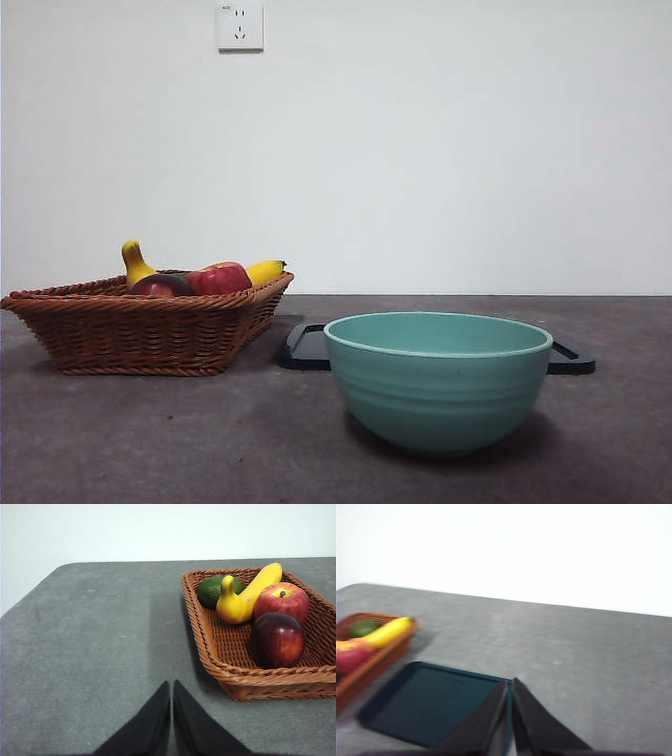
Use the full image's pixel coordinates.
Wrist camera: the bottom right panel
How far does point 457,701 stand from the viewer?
1.401 feet

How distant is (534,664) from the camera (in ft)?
1.665

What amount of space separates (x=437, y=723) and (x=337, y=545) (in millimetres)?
839

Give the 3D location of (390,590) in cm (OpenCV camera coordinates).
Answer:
(-42.5, -14.1, 86.1)

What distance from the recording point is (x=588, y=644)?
56.3 cm

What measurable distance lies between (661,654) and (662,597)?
191 millimetres

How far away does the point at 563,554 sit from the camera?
0.651 meters

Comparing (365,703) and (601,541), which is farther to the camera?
(601,541)

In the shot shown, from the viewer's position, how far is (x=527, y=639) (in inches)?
23.12

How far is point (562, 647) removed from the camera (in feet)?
1.828

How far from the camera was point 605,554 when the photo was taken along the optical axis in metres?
0.621

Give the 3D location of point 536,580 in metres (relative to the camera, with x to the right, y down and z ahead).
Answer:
(0.085, -0.146, 0.713)

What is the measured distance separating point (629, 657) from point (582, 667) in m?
0.114

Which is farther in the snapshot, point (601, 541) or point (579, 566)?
point (579, 566)

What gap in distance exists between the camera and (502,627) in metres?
0.637

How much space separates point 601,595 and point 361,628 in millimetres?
625

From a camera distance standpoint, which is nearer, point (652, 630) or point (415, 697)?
point (415, 697)
